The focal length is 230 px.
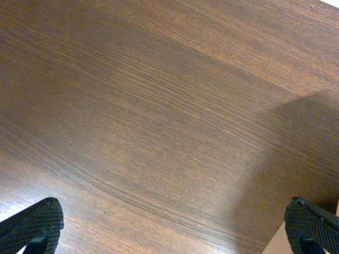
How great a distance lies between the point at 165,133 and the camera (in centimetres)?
36.4

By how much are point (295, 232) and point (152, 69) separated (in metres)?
0.32

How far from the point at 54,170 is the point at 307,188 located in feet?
1.33

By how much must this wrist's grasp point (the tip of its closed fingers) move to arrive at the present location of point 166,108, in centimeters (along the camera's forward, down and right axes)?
(26.9, -6.4, -0.7)

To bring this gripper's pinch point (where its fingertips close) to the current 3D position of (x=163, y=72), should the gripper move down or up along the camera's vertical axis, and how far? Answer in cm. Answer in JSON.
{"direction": "up", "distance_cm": 11.9}

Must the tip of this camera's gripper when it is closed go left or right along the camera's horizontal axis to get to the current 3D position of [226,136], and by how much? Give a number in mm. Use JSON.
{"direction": "right", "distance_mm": 88}

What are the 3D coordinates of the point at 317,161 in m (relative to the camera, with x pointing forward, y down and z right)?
(0.354, 0.054, 0.235)

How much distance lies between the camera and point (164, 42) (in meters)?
0.36

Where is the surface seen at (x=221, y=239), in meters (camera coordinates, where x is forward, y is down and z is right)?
(0.360, 0.179, 0.083)

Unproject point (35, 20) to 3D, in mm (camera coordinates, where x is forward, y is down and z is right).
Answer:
(373, -172, -215)

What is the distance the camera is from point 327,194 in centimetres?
35.3

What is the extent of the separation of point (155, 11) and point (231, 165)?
0.28m

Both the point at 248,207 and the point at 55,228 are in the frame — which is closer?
the point at 55,228

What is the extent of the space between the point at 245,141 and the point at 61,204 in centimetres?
30.9

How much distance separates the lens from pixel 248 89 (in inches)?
14.13

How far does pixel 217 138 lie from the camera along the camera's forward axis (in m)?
0.36

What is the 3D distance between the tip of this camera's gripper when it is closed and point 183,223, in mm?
293

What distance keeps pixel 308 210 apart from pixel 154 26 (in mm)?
351

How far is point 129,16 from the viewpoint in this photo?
367 mm

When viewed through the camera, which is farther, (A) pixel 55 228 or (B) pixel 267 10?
(B) pixel 267 10

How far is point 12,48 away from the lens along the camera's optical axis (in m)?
0.37

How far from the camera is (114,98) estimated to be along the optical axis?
0.37m

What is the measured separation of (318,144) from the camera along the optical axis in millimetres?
354

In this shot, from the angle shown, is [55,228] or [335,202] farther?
[335,202]

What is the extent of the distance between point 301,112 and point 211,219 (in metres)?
0.22
